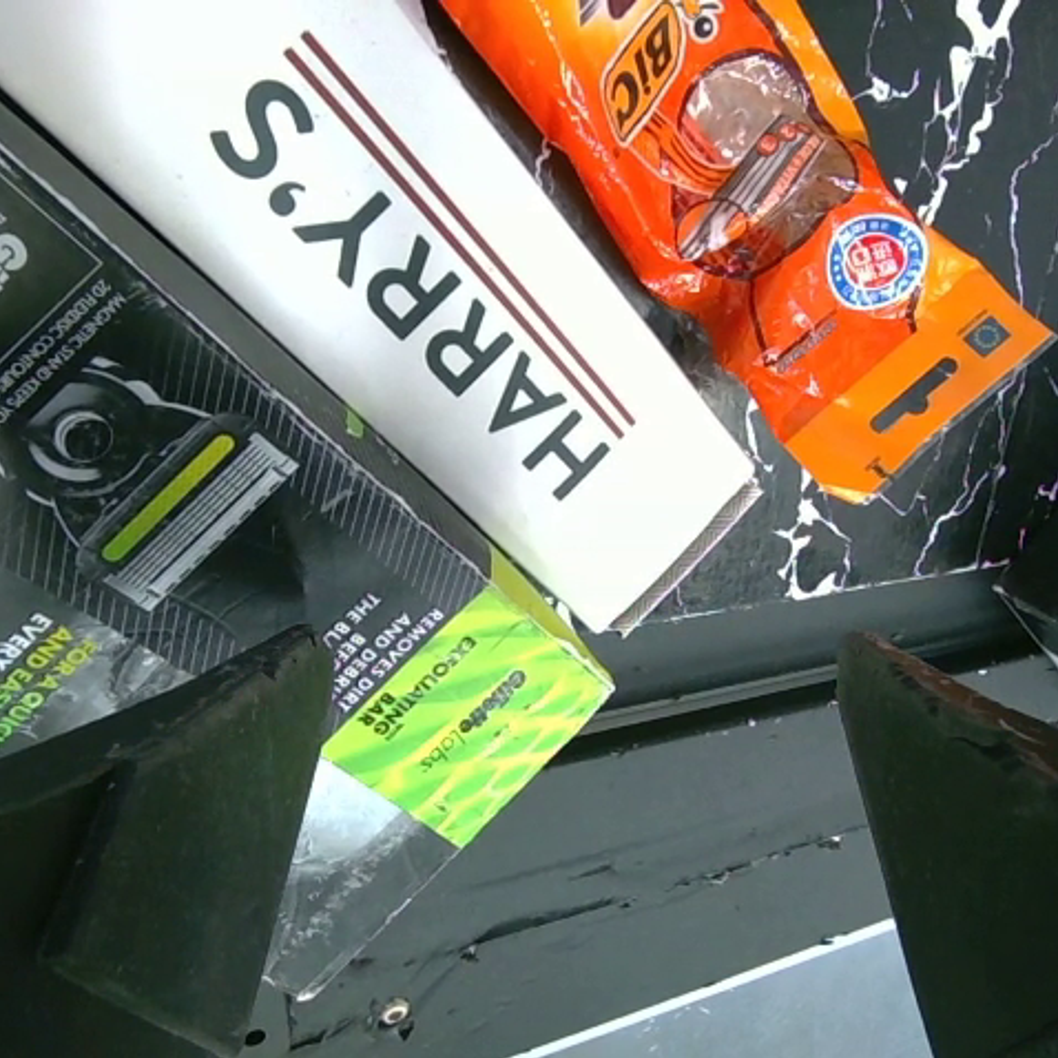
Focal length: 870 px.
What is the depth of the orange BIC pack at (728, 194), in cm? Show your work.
True size ≈ 6.5 cm
Opposite edges: (633, 267), (851, 101)
Size in the image = √((851 − 633)² + (267 − 101)²) = 274 px
Distance = focal length × true size ÷ size in the image = 870 × 6.5 ÷ 274 = 20.6 cm
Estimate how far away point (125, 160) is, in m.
0.135
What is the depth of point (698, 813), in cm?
29.5
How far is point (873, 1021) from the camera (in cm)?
39.6
